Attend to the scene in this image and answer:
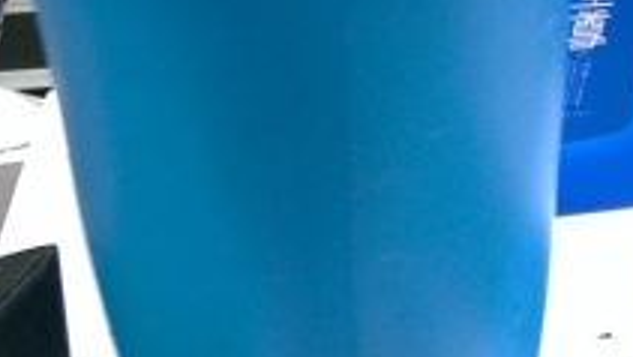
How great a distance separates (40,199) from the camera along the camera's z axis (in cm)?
35.0

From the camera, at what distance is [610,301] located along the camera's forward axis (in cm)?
27.6

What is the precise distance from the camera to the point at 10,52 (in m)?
1.726

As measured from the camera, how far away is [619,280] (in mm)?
287

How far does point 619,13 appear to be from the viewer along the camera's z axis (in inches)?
10.79

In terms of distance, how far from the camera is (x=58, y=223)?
330 millimetres
